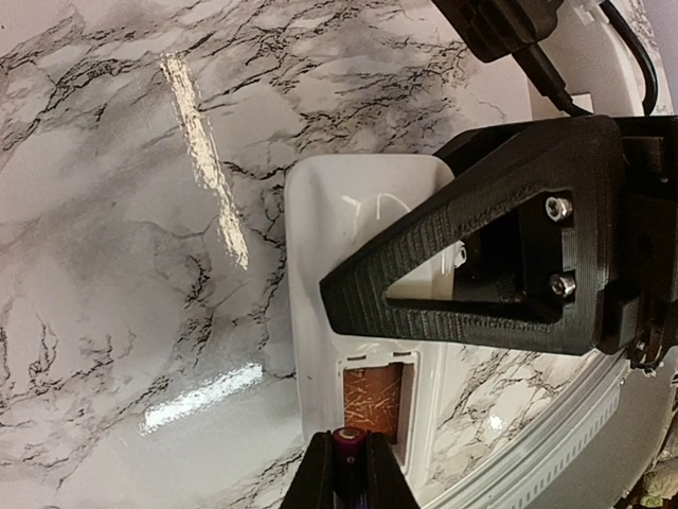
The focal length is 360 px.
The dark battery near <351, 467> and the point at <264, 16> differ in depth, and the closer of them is the dark battery near <351, 467>.
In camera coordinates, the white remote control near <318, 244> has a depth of 0.091m.
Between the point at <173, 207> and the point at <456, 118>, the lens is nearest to the point at <173, 207>.
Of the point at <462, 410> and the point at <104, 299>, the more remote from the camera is the point at <462, 410>.
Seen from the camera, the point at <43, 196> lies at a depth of 0.109m.
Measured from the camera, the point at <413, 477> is 0.116m away.
